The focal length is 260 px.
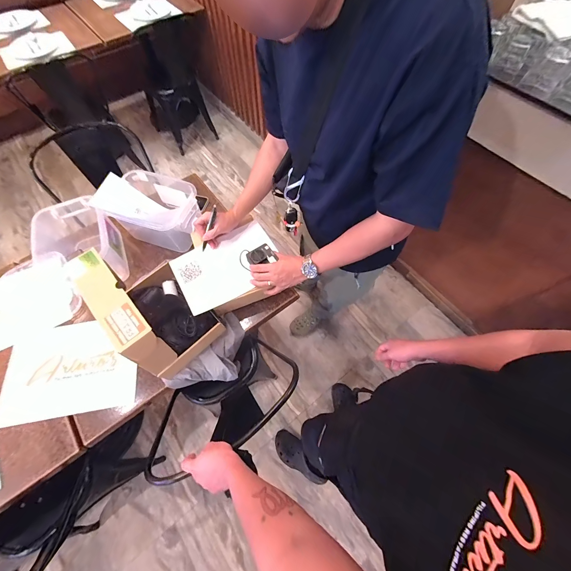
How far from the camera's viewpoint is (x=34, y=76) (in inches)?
50.78

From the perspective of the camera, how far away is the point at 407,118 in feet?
1.184

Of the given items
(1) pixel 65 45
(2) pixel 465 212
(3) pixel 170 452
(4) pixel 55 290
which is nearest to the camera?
(4) pixel 55 290

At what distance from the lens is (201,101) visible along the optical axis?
1808 millimetres

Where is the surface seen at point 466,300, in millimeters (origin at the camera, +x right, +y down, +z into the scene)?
(922, 78, 1337)

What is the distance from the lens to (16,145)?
189.0 centimetres

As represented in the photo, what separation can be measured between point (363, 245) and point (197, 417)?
1169mm

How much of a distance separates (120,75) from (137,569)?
8.183 feet

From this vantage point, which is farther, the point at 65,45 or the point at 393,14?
the point at 65,45

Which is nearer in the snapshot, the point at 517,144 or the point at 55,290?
the point at 517,144

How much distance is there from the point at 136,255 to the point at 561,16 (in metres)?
1.392

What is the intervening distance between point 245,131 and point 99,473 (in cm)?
220.9

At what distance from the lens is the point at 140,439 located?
1259mm

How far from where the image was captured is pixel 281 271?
693mm

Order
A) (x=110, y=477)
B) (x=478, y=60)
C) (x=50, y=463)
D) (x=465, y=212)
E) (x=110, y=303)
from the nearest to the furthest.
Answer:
1. (x=478, y=60)
2. (x=110, y=303)
3. (x=50, y=463)
4. (x=110, y=477)
5. (x=465, y=212)

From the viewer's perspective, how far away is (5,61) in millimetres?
1321

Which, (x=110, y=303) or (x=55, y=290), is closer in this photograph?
(x=110, y=303)

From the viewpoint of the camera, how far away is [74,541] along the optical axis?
3.406 feet

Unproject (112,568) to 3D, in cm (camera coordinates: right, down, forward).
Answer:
(-67.6, 110.6, 102.5)

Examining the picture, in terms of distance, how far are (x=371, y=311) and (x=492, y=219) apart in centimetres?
68.2

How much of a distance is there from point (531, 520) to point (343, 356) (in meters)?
1.263

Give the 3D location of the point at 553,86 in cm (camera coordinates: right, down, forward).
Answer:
(70.0, -52.0, 68.6)

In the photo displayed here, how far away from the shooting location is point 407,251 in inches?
56.02
